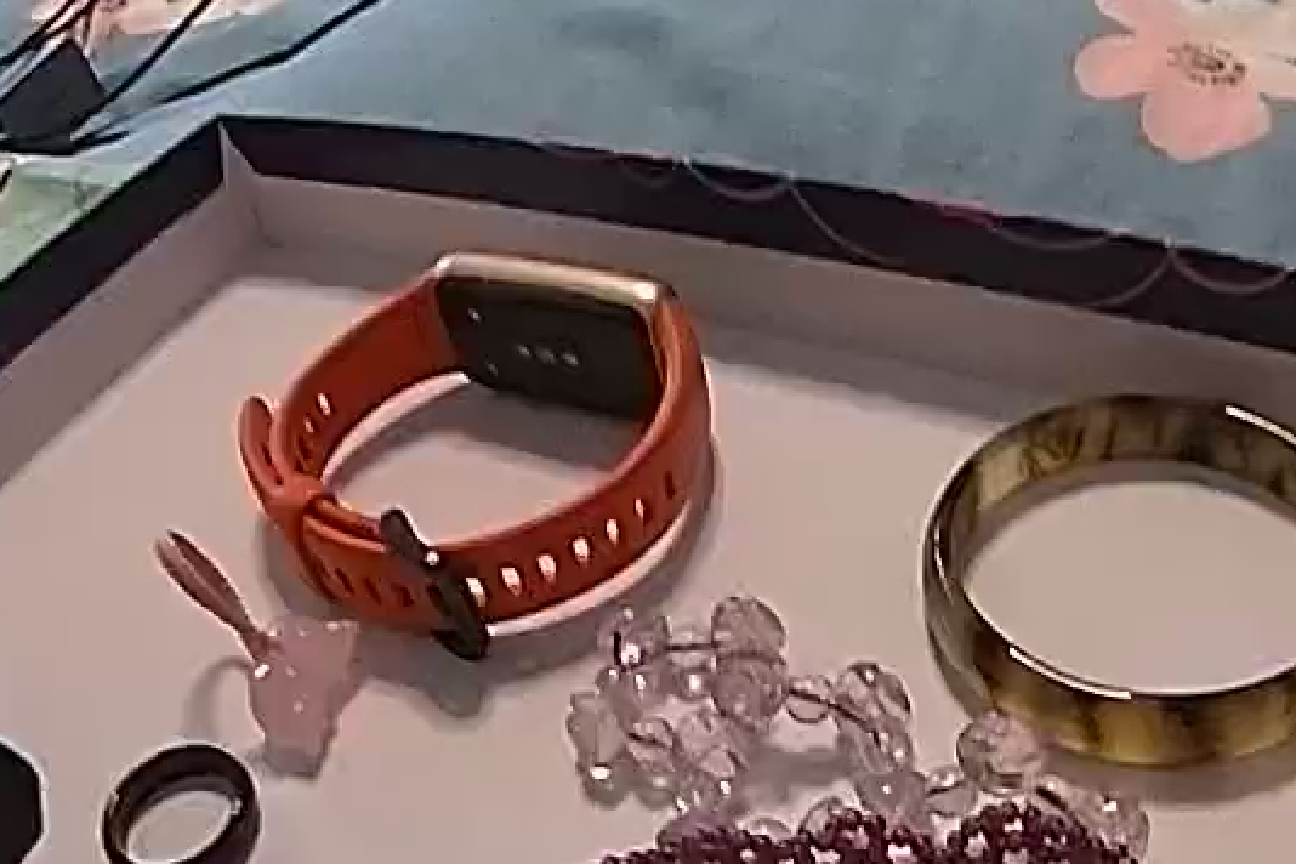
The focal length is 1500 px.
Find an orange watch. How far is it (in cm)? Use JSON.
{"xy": [527, 326], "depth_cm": 22.6}
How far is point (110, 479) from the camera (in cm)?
24.5
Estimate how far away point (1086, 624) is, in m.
0.192
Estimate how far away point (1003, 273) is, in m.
0.216
